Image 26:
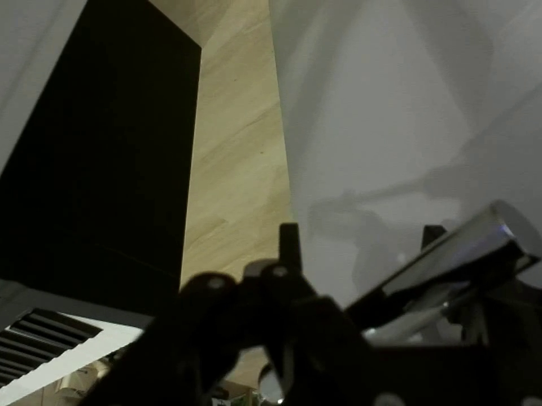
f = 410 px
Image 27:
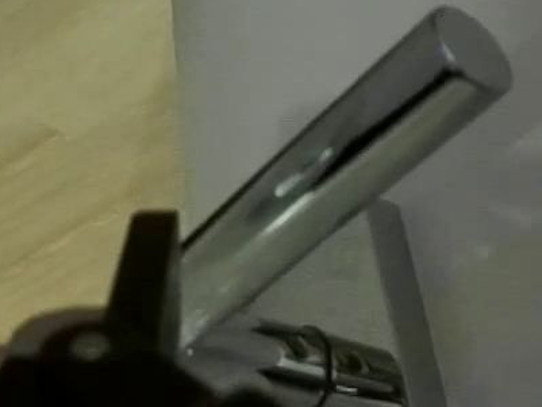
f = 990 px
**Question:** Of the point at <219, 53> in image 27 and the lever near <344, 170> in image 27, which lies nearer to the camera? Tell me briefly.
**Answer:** The lever near <344, 170> in image 27 is closer.

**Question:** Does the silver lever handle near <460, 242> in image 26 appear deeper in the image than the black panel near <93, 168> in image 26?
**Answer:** no

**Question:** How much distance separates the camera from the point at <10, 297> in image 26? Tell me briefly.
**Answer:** Around 18.6in.

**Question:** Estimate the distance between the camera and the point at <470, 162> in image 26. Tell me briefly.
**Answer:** The point at <470, 162> in image 26 sits about 7.8in away.

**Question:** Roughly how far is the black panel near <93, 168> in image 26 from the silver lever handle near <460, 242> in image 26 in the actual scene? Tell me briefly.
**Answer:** I'd say 22.0in.

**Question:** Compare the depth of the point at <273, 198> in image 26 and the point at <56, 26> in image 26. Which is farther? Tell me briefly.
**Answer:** The point at <273, 198> in image 26, it's more distant.

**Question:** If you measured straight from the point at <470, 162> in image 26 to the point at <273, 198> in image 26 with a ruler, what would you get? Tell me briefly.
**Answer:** About 57.0in, straight-line.

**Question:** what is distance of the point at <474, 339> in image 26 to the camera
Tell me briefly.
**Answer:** 4.0in, roughly.

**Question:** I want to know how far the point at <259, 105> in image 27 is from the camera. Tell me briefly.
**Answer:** About 12.4in.

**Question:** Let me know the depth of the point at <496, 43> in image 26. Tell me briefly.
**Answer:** That's 8.1in.

